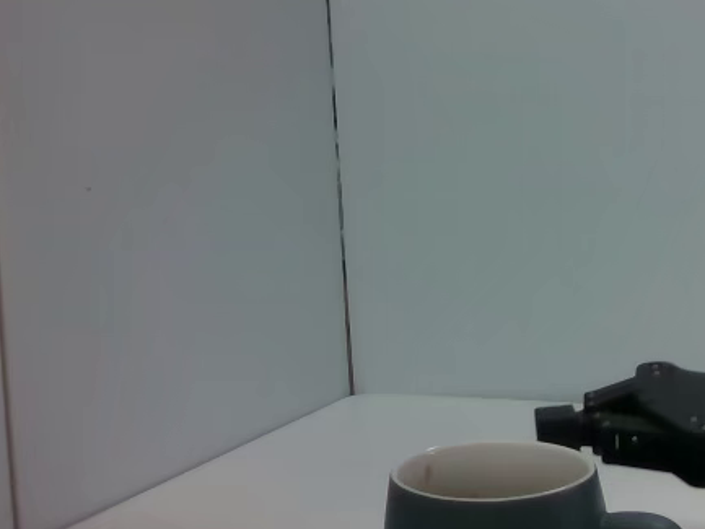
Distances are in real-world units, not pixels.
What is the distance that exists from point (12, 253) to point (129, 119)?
0.135 metres

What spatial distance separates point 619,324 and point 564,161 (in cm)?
14.2

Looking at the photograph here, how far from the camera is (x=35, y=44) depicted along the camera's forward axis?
612 millimetres

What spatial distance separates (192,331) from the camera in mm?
731

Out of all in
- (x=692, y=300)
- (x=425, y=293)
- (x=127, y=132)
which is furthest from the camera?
(x=425, y=293)

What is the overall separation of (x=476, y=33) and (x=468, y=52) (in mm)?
18

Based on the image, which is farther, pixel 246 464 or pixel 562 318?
pixel 562 318

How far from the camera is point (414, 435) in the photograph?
2.546 feet

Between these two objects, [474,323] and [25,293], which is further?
[474,323]

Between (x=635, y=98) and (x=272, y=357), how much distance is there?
1.180 feet

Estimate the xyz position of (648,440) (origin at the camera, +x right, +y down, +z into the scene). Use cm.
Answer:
(13.6, 8.1, 45.6)

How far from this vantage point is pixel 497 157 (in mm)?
842

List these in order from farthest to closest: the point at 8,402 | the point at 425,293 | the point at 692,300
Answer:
the point at 425,293, the point at 692,300, the point at 8,402

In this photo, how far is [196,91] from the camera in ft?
2.427

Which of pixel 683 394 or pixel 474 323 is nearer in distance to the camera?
pixel 683 394

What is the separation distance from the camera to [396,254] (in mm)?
894

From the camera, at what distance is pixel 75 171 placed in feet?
2.092

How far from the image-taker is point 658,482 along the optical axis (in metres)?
0.625

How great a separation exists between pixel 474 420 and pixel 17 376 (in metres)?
0.367

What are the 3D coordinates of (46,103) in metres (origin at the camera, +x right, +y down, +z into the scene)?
(-0.188, -0.100, 0.619)

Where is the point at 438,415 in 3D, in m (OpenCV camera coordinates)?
(0.072, 0.127, 0.833)

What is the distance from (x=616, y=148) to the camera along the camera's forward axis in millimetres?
795

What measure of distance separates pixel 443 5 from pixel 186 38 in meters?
0.241
